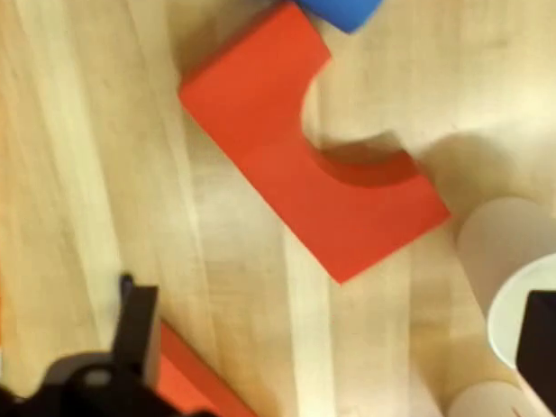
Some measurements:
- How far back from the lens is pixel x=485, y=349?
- The depth is 46.2 centimetres.
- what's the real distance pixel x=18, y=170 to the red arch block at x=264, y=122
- 15.6 centimetres
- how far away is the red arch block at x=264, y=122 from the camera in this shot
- Roughly 34.4 centimetres.
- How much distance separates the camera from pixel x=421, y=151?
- Pixel x=421, y=151 sits about 39.9 centimetres away.
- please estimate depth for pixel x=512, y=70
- About 38.0 centimetres from the camera.
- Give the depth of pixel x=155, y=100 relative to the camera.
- Approximately 37.4 centimetres.
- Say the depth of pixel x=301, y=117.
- Close to 34.6 centimetres.
